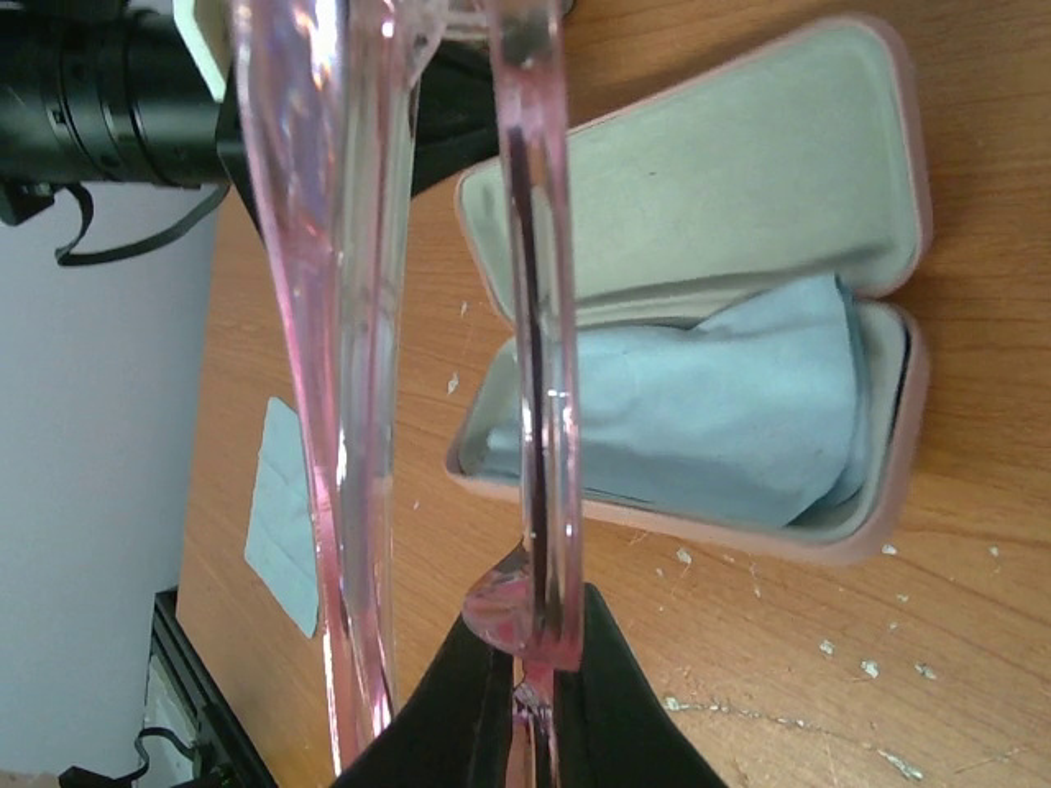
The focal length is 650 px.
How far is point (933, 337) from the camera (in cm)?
16.8
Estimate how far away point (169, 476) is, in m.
0.710
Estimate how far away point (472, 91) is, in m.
0.223
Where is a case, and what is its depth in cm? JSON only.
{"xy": [772, 171], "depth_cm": 19.1}
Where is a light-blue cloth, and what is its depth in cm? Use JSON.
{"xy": [279, 550], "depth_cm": 47.4}
